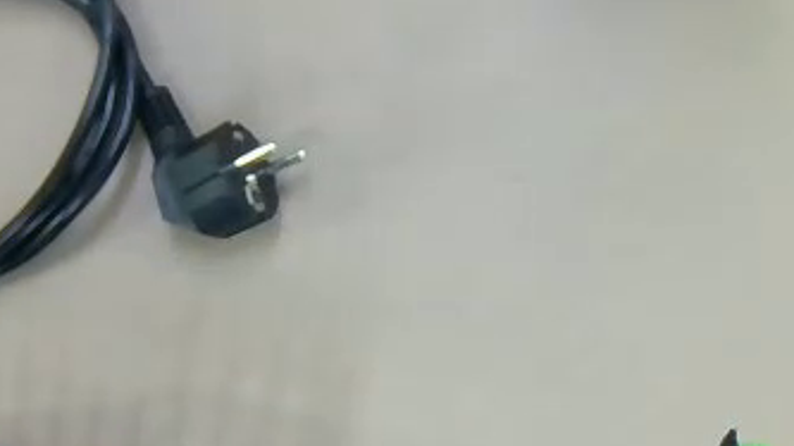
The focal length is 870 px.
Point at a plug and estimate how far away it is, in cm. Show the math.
Position in the image: (215, 180)
Edges: (227, 125), (227, 237)
Size in the image = 237 − 125 = 112 px
Real size ≈ 3.9 cm
Depth = focal length × real size ÷ size in the image = 870 × 3.9 ÷ 112 = 30.3 cm
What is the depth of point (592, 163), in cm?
31.6
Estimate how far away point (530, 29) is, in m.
0.315
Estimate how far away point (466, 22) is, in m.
0.314
